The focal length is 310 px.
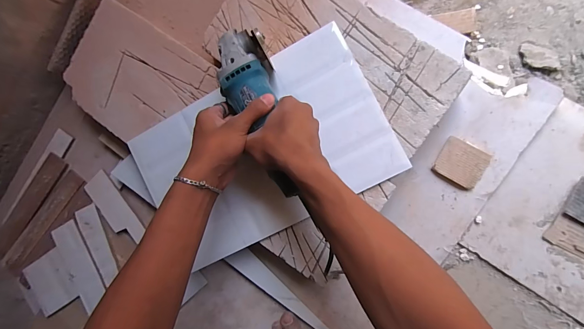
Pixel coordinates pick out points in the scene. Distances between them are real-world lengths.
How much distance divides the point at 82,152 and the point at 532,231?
852 millimetres

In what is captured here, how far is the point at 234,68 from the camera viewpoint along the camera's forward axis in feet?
1.353

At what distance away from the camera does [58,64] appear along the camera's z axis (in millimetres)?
564

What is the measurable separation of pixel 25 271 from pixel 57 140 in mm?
275

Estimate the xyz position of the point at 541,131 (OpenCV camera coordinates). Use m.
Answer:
(0.405, -0.053, 0.497)

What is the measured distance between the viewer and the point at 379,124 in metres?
0.453

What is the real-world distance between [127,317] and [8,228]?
0.571 metres

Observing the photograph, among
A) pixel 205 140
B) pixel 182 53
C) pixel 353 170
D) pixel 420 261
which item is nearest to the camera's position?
pixel 420 261

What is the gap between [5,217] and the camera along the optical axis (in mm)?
659

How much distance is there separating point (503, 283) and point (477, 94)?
0.318 m

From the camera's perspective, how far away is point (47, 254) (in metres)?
0.617

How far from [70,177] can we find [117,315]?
45.4 cm

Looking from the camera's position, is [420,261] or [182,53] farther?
[182,53]

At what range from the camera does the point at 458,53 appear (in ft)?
1.692

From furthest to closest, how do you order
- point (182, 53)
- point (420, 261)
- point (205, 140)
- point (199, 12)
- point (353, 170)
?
1. point (199, 12)
2. point (182, 53)
3. point (353, 170)
4. point (205, 140)
5. point (420, 261)

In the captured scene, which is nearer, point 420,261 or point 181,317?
point 420,261

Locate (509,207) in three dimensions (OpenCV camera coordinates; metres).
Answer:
(0.361, 0.071, 0.508)

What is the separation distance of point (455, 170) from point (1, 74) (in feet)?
2.590

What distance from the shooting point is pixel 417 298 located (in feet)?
0.847

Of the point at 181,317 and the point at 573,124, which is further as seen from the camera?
the point at 181,317

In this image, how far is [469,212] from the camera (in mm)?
510

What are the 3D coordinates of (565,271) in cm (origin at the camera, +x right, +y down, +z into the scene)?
(44.1, 17.3, 49.3)

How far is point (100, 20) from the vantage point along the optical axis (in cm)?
53.6
